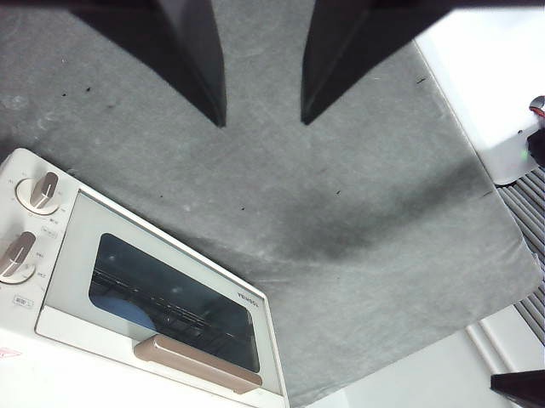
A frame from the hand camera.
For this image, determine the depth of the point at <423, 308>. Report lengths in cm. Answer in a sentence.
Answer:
The camera is 69.7 cm from the point at <423, 308>.
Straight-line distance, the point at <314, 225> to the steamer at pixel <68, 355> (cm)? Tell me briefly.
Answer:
32.8 cm or so.
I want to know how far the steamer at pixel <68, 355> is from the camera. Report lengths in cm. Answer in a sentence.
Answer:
Its depth is about 27.3 cm.
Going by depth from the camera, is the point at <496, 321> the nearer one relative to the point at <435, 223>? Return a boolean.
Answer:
false
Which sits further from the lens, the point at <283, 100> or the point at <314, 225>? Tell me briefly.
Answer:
The point at <314, 225>, I'd say.
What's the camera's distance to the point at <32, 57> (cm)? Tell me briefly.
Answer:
33.1 cm, roughly.
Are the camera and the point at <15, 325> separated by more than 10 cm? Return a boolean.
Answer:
true
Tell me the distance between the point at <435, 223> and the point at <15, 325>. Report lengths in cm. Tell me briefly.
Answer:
50.8 cm
